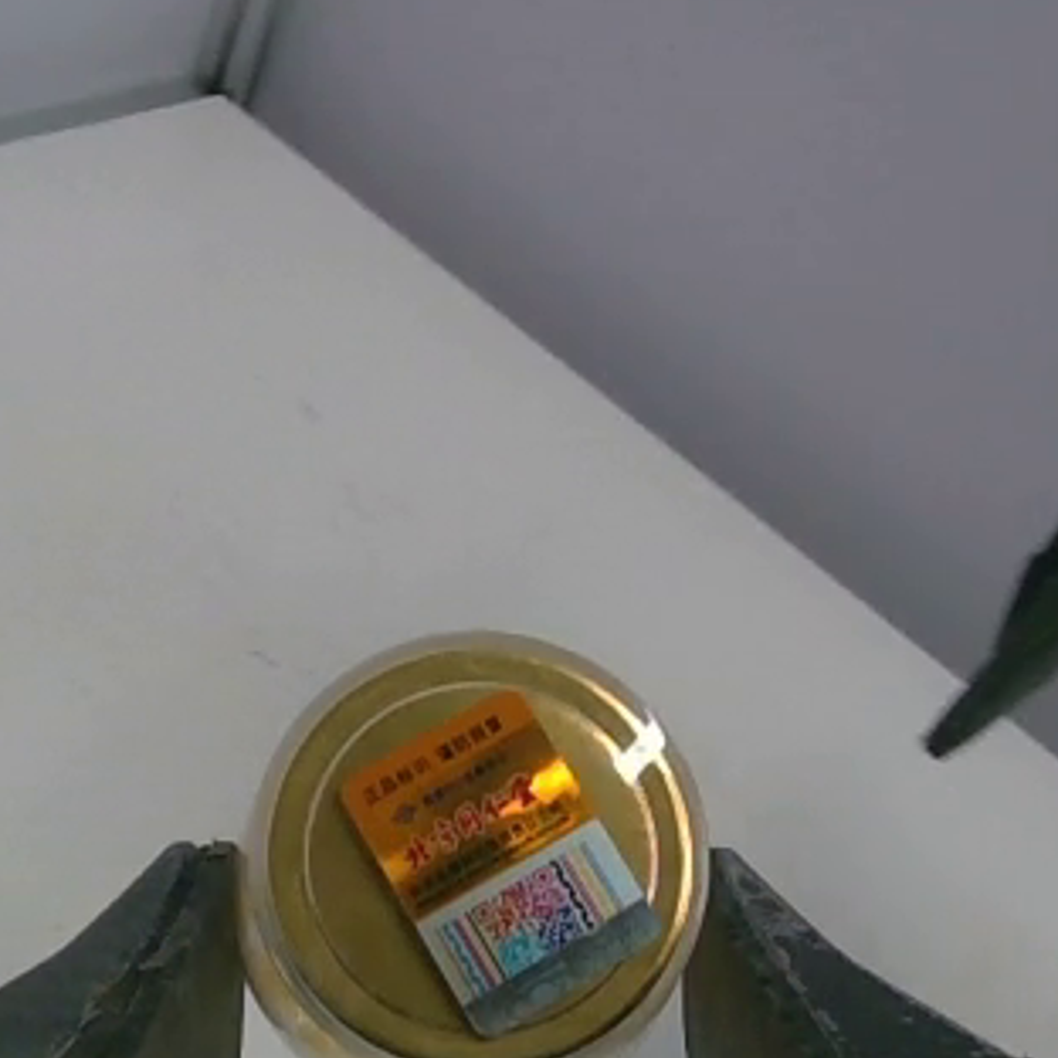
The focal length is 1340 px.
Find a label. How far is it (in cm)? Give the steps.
Location: (513, 883)
Opposite edges: (425, 735), (576, 988)
Apparent size = √((576 − 425)² + (988 − 735)²) = 295 px
Actual size ≈ 2.5 cm
Distance from the camera = focal length × actual size ÷ apparent size = 1340 × 2.5 ÷ 295 = 11.4 cm
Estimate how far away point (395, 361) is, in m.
0.638
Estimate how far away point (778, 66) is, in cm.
61.4
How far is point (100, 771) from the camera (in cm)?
43.1
